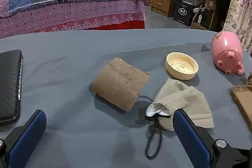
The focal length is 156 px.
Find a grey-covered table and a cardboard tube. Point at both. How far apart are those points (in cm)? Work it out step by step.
Grey-covered table: pixel (83, 48), depth ≈ 29.0 cm
Cardboard tube: pixel (120, 87), depth ≈ 17.9 cm
Difference in the image plane ≈ 8.4 cm
Depth difference = 29.0 − 17.9 = 11.1 cm
Total distance = √(difference in the image plane² + depth difference²) = √(8.4² + 11.1²) = 13.9 cm
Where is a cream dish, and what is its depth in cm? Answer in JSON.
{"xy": [181, 66], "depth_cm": 25.8}
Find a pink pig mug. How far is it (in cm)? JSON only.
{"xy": [227, 52], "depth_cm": 23.5}
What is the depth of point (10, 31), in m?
0.797
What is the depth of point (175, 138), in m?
0.156
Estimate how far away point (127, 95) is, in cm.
17.4
